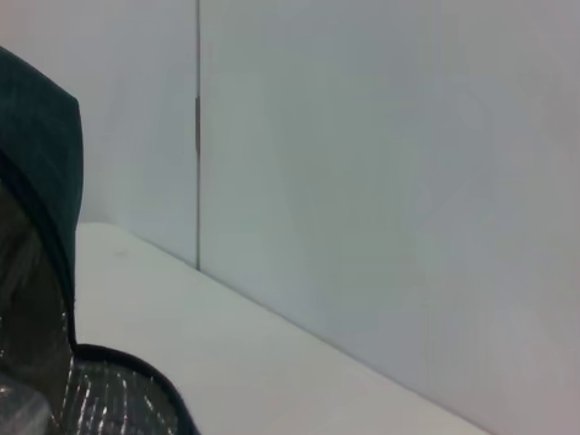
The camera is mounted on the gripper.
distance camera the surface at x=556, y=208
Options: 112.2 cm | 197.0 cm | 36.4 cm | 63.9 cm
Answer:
36.4 cm
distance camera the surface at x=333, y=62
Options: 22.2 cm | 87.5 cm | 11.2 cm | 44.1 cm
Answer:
44.1 cm
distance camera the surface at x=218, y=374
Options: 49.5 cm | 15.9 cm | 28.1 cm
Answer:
49.5 cm
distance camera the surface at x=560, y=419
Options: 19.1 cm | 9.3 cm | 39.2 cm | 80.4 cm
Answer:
39.2 cm
